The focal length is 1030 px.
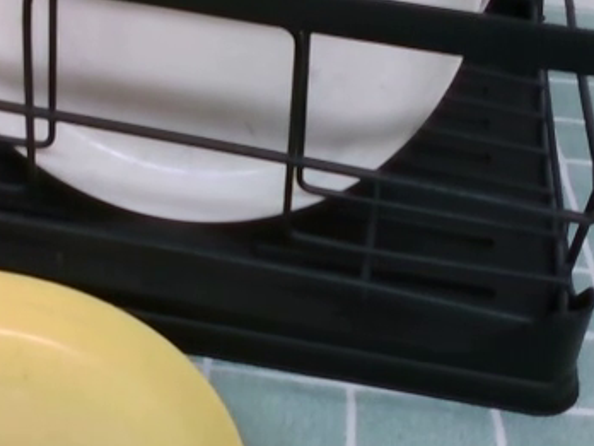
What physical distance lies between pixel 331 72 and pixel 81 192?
0.10 m

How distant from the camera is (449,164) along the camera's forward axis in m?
0.44

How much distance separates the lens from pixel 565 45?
26.5cm

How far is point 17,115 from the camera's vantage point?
1.140ft

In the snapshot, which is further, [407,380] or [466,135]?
[466,135]

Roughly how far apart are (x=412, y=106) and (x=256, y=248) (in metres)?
0.08

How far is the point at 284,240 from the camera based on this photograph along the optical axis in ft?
1.27

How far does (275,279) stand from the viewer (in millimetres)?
361

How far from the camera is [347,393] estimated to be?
344 mm

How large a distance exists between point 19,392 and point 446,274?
15.9 centimetres

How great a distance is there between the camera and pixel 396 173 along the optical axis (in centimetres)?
43.3

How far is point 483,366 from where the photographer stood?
344 millimetres

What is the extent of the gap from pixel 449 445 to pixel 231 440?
0.248 ft

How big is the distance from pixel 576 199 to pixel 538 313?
0.295 ft

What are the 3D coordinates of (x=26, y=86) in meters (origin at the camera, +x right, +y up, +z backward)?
(-0.090, 0.046, -0.347)

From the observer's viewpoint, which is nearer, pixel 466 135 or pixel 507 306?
pixel 507 306

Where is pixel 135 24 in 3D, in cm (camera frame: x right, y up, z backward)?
(-5.5, 6.7, -35.6)

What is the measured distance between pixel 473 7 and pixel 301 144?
0.07 m

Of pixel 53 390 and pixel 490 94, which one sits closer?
pixel 53 390

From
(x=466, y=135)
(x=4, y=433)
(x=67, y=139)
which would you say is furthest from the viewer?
(x=466, y=135)

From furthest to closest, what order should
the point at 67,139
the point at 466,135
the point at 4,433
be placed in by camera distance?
the point at 466,135 > the point at 67,139 > the point at 4,433

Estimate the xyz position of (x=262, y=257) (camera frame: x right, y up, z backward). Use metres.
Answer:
(-0.013, -0.012, -0.376)

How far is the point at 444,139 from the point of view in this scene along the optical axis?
455mm
